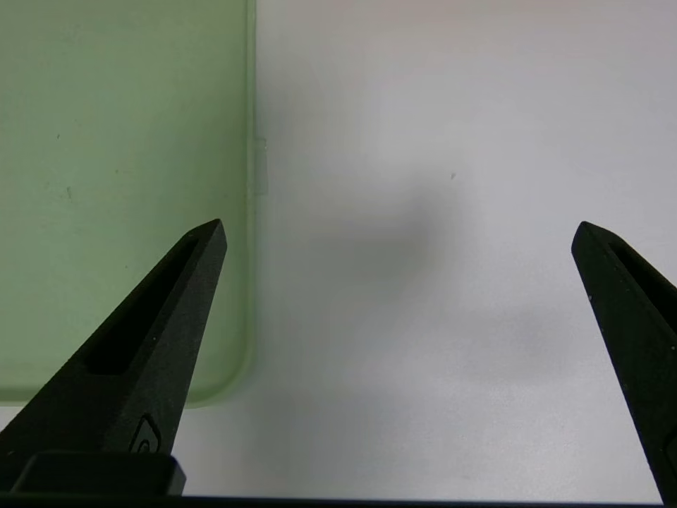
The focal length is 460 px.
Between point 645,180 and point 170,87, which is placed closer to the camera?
point 645,180

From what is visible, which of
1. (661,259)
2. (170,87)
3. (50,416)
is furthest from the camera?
(170,87)

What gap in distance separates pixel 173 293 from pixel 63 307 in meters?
0.202

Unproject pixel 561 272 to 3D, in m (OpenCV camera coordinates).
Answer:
(0.114, 0.010, 0.229)

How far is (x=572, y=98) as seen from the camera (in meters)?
0.234

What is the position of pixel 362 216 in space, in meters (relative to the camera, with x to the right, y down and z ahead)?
(0.013, -0.020, 0.243)

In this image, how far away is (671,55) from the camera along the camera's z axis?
230 millimetres

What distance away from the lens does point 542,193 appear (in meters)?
0.233

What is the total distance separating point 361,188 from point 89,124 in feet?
0.517

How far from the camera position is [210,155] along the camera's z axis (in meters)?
0.253

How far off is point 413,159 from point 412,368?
0.109 metres

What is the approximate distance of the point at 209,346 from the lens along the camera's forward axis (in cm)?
24.6

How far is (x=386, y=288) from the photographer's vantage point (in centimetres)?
23.9

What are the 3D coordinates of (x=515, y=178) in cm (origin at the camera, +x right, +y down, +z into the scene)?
(9.3, -3.9, 23.5)

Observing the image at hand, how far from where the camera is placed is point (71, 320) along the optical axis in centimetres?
25.5

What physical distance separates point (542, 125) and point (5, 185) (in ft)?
0.978

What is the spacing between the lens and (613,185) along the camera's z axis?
229 mm

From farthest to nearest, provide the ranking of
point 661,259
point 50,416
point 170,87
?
point 170,87, point 661,259, point 50,416

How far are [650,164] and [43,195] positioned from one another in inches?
12.91

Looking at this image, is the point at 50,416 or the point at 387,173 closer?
the point at 50,416

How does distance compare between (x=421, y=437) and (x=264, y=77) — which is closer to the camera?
(x=421, y=437)

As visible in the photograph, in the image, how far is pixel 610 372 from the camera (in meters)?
0.222

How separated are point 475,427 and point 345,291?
0.314ft
